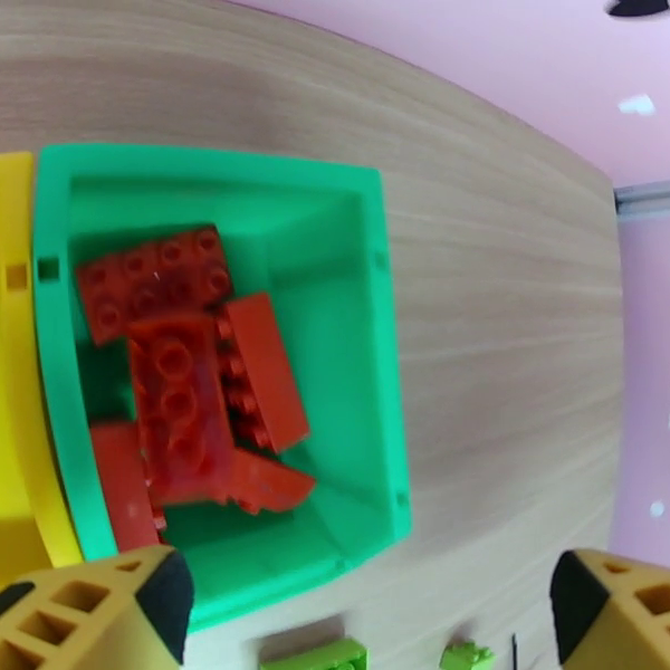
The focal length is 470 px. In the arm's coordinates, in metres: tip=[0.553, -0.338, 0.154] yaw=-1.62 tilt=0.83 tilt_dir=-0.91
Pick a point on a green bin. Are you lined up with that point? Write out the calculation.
Green bin: pixel (386, 335)
Where the gripper would land if lowered vertically: (208, 481)
Error right in the image ≈ 0.053 m
Error up in the image ≈ 0.055 m
Image right, in the arm's axes = (cos(yaw), sin(yaw)) = (cos(-1.62), sin(-1.62)) = (-0.049, -0.999)
Image up, in the arm's axes = (-sin(yaw), cos(yaw)) = (0.999, -0.049)
Move = error right · image right + error up · image up = 0.053 · (-0.049, -0.999) + 0.055 · (0.999, -0.049) = (0.052, -0.056) m
Target = tip + move = (0.553, -0.338) + (0.052, -0.056) = (0.605, -0.394) m
Distance to move = √(0.052² + (-0.056)²) = 0.076 m
Lined up (within 0.02 m)? 0.076 ≥ 0.02, so no
